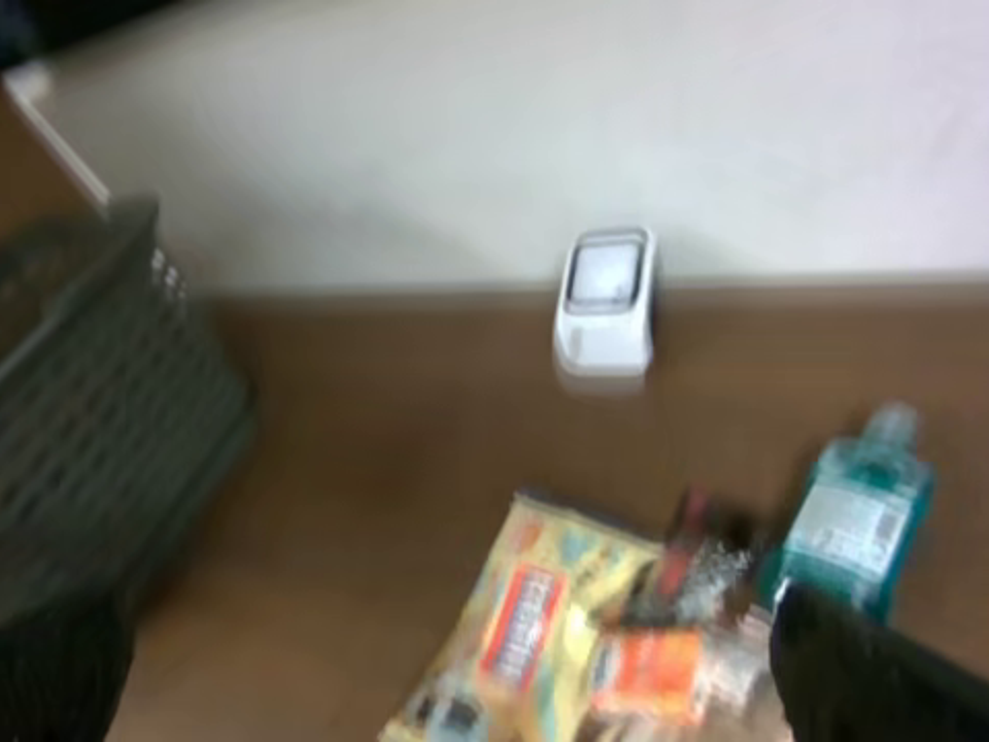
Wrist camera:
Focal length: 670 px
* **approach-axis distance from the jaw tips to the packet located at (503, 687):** 10 inches
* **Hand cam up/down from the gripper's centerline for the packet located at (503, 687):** Down
